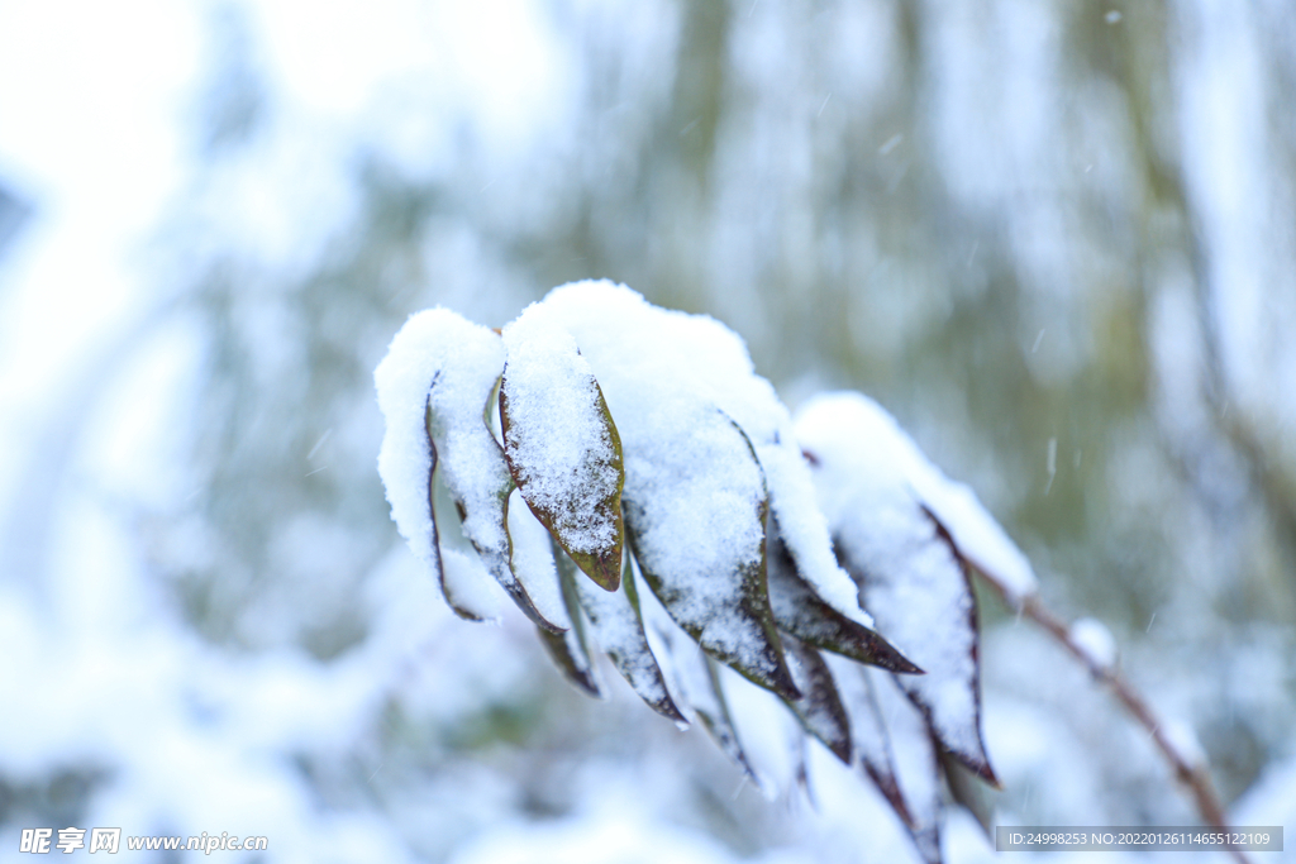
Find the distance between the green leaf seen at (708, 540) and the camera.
I'd say 16.0 centimetres.

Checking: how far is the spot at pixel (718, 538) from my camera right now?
Its depth is about 15.9 centimetres.

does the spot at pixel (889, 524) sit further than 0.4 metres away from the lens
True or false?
false

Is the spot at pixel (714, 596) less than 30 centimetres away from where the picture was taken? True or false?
true

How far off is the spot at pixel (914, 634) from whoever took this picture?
Its depth is about 19.5 centimetres.

